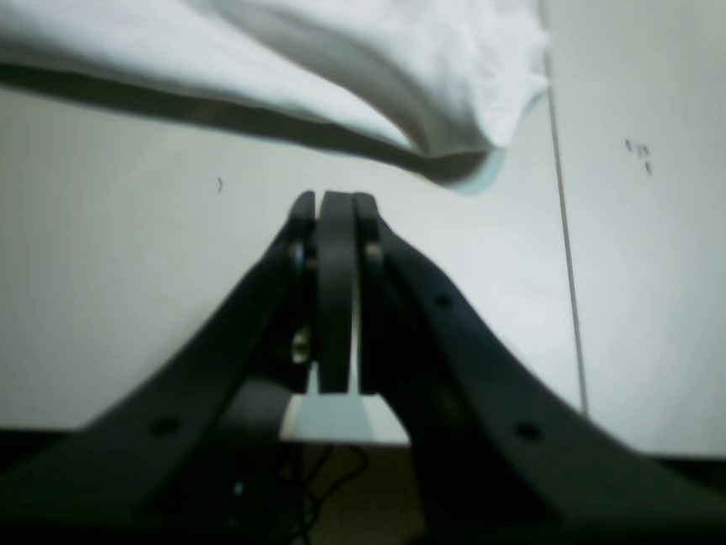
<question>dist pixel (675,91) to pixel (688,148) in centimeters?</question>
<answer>2.9 centimetres.</answer>
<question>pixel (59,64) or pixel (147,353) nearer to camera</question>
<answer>Pixel (147,353).</answer>
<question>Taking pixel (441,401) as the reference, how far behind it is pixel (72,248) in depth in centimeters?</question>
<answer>12.0 centimetres.</answer>
